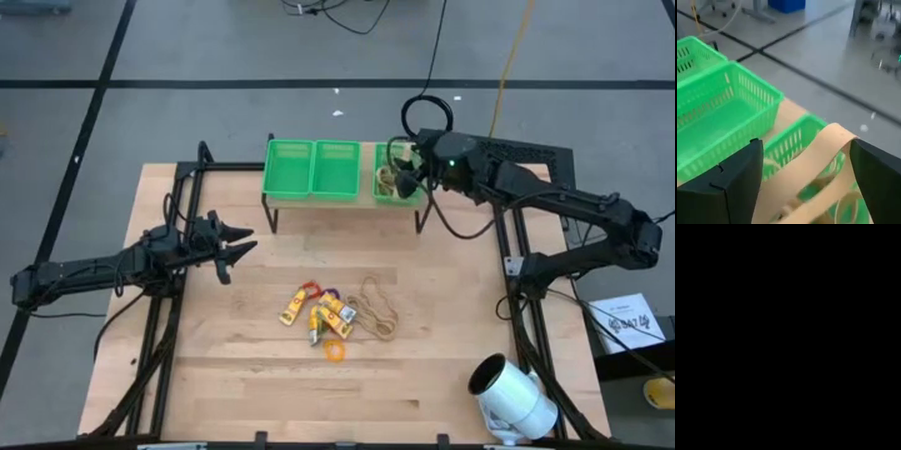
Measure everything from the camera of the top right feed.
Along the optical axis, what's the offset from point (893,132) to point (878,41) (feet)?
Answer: Around 3.0 feet deeper.
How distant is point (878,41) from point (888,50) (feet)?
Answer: Around 0.6 feet.
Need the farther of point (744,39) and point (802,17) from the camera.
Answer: Point (802,17).
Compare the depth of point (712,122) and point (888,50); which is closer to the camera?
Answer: Point (712,122), by the look of it.
